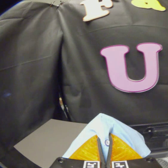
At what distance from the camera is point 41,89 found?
0.47 meters

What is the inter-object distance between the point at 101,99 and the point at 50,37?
523mm

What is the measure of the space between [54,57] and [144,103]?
575 mm

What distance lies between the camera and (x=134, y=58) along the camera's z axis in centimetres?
41.9

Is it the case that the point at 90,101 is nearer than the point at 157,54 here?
No

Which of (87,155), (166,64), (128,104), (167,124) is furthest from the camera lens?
(128,104)

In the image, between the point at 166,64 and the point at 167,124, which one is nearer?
the point at 167,124

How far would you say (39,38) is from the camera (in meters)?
0.45

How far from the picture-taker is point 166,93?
0.37 m

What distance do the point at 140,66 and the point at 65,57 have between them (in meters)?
0.41

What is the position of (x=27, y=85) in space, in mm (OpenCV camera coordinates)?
(-272, -4, 413)

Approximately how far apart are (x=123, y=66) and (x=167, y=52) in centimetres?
25.0

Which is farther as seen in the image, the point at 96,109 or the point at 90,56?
the point at 96,109

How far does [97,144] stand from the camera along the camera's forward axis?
9.0cm

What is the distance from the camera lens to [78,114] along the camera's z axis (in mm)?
638

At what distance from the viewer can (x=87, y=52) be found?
1.695 ft

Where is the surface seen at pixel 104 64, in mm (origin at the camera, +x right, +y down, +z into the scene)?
(104, -121, 498)

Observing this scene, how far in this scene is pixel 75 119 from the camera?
2.152 ft

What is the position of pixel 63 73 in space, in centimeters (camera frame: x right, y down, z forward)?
(-12.8, -7.4, 57.7)

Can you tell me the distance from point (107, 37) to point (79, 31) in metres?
0.17

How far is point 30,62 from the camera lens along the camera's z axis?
1.381 feet

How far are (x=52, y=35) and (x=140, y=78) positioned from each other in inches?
22.02

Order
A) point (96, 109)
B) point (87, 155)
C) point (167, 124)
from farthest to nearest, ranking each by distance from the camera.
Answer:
point (96, 109), point (167, 124), point (87, 155)
